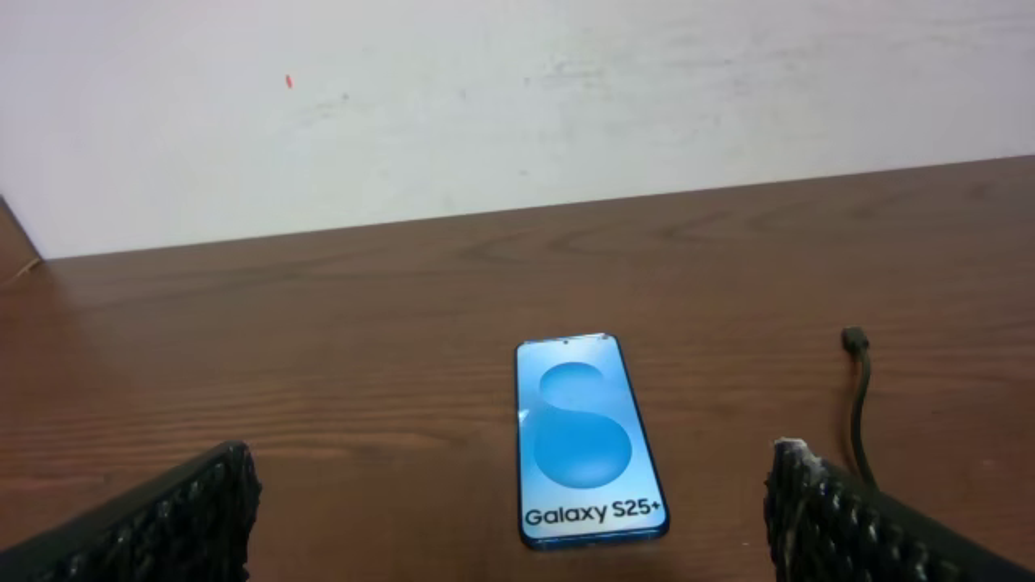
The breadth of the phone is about 73 millimeters.
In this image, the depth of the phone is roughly 269 millimeters.
